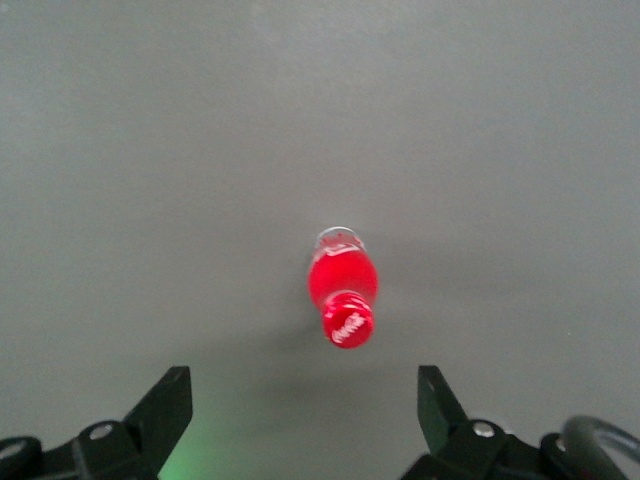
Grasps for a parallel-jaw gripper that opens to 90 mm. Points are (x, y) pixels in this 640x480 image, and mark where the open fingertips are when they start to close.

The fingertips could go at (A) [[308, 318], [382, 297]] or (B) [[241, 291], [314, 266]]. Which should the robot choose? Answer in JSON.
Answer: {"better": "A", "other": "misses"}

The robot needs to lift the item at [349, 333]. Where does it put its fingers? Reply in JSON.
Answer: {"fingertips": [[302, 305], [382, 287]]}

